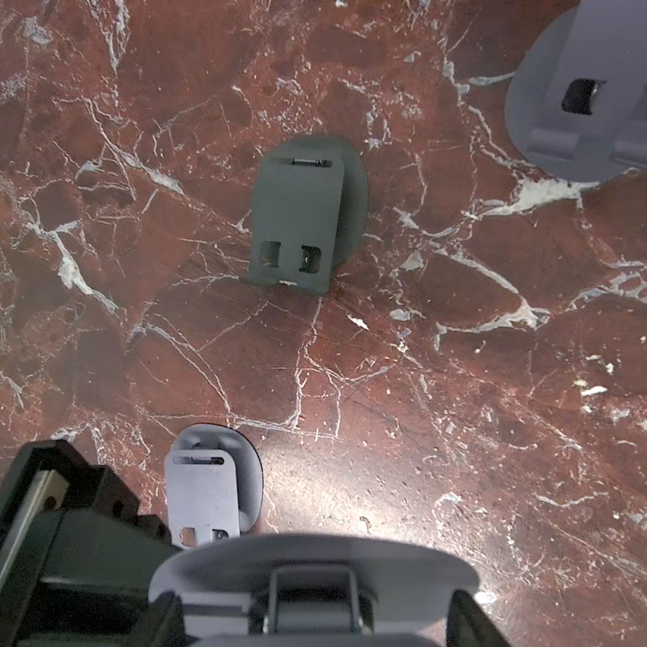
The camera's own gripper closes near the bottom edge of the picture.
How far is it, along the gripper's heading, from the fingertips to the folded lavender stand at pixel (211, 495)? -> About 0.177 meters
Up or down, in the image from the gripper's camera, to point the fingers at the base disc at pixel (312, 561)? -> Up
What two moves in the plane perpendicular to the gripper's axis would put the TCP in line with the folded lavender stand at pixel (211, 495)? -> Left 0.075 meters; down 0.127 meters
